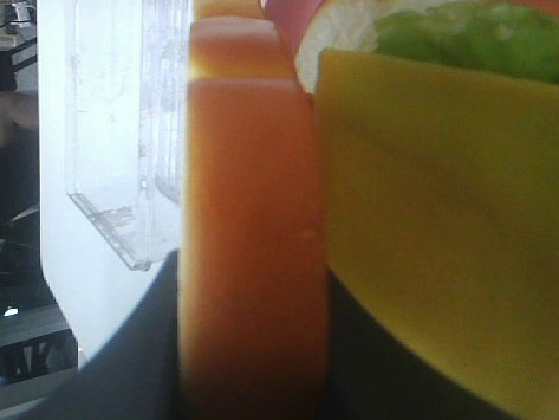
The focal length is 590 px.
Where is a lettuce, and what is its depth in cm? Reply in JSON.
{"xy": [504, 38], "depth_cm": 13.3}
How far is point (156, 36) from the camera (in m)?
0.371
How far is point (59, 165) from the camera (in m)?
0.613
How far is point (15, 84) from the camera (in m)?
2.462
